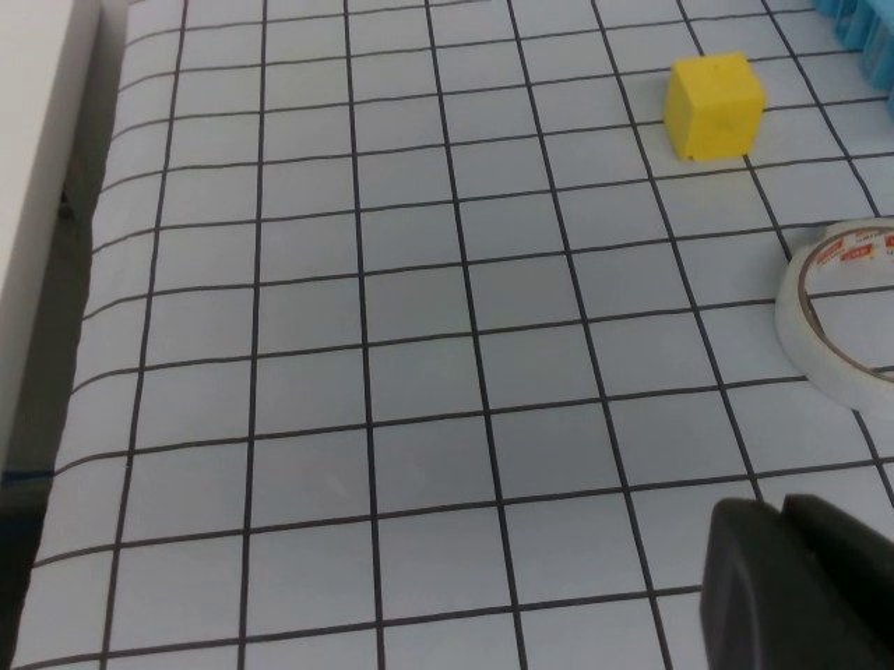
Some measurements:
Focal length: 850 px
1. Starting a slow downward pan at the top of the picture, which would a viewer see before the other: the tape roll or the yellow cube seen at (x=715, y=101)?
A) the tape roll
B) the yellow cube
B) the yellow cube
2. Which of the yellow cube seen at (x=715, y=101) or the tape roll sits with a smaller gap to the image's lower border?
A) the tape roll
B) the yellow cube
A) the tape roll
